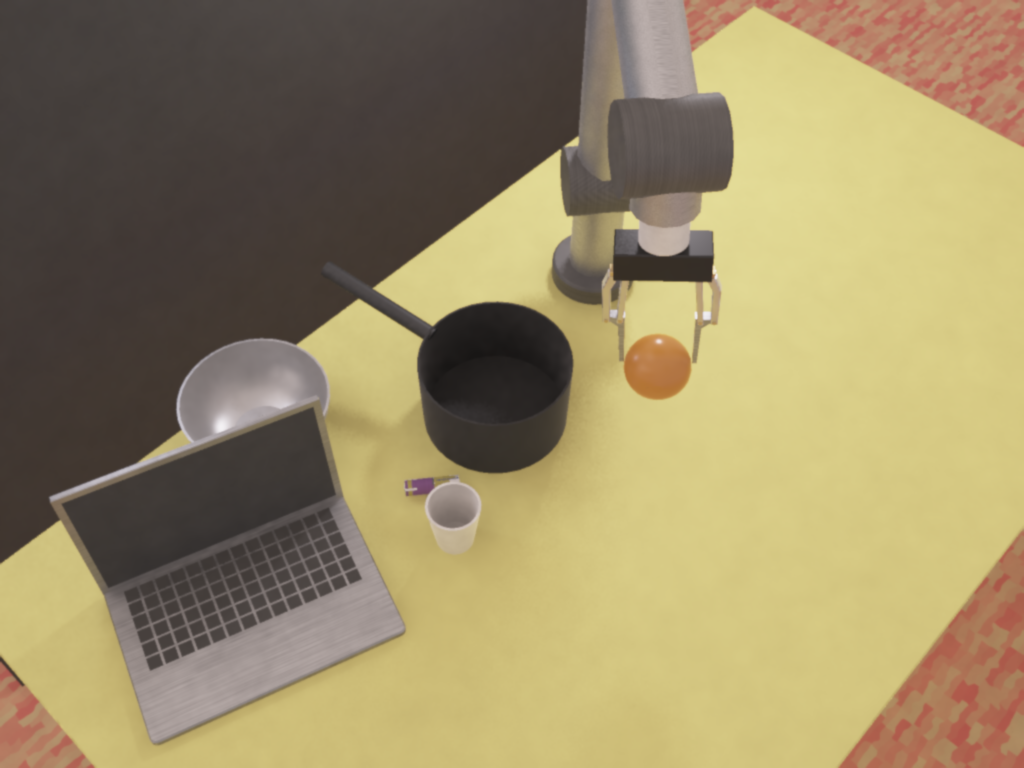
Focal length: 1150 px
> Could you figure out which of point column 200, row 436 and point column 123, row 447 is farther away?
point column 123, row 447
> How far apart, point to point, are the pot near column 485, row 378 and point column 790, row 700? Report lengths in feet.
1.9
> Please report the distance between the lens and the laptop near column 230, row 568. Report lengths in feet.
4.6
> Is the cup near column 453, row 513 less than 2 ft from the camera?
no
